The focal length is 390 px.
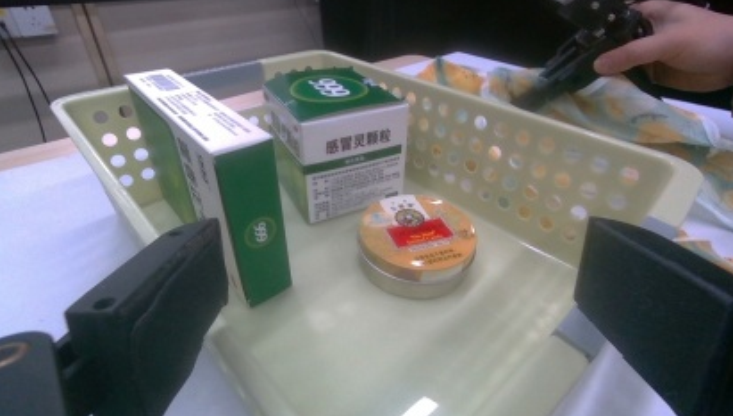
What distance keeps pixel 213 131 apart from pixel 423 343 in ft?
0.470

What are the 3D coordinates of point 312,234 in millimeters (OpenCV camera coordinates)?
(-36, 18, 260)

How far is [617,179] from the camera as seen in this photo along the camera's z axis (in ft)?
0.670

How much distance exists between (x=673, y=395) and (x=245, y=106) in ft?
1.059

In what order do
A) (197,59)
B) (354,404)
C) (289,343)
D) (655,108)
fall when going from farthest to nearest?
(197,59)
(655,108)
(289,343)
(354,404)

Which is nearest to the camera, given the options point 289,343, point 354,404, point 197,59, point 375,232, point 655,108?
point 354,404

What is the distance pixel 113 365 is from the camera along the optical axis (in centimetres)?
5.7

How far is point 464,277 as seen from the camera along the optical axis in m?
0.230

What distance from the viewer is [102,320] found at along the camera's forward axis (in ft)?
0.183

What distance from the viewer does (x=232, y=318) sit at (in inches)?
7.98

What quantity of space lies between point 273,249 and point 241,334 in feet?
0.151

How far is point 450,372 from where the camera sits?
7.18 inches

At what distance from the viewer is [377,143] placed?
25.7 centimetres

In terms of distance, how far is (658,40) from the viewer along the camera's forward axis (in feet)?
1.103

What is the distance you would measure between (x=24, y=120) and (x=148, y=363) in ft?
4.899

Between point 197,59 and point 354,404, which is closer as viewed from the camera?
point 354,404

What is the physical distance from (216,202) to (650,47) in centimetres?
37.9

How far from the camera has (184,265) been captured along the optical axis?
0.244 ft

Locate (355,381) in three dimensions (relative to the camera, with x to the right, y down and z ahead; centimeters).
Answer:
(-0.5, 8.0, 17.7)

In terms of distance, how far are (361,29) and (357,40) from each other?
0.159 feet

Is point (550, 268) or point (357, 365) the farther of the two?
point (550, 268)

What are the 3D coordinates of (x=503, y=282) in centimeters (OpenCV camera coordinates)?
(8.1, 4.4, 22.8)

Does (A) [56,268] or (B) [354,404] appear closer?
(B) [354,404]
